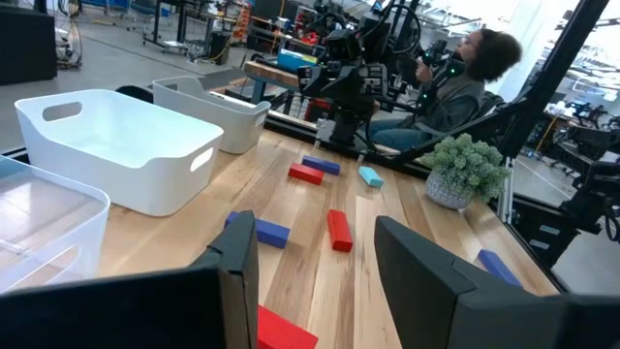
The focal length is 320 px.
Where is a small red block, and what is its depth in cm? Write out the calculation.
Pixel: (300, 171)
Edge pixels: (289, 168), (322, 179)
Span in the image = sqrt((322 - 289)**2 + (179 - 168)**2) = 35 px
True span ~ 6.0 cm
Depth = focal length * true span / span in the image = 320 * 6.0 / 35 = 54.9 cm
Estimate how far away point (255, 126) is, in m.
0.572
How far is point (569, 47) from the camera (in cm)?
60.4
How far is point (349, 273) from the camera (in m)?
0.366
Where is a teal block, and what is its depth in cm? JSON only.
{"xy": [369, 174], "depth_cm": 63.5}
